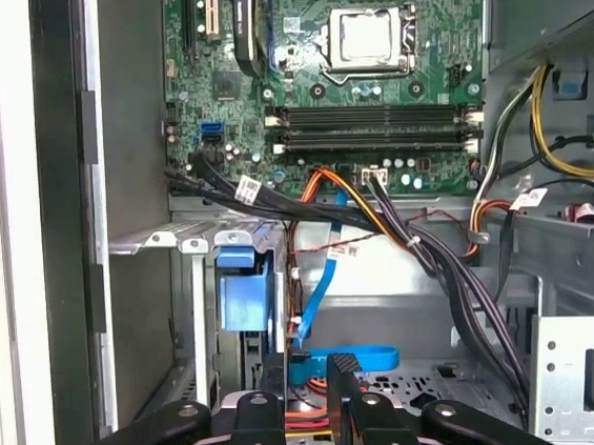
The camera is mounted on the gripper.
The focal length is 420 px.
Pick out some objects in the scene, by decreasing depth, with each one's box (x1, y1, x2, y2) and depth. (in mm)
blue plastic latch: [552, 69, 589, 101], 322 mm
black RAM slot: [275, 105, 462, 130], 318 mm
black RAM slot: [282, 132, 478, 153], 313 mm
yellow cable: [465, 200, 511, 257], 304 mm
yellow cable: [301, 171, 322, 202], 290 mm
yellow cable: [320, 168, 404, 247], 276 mm
metal drive bracket: [109, 220, 285, 256], 199 mm
blue plastic latch: [217, 252, 273, 331], 196 mm
blue plastic latch: [216, 246, 255, 268], 189 mm

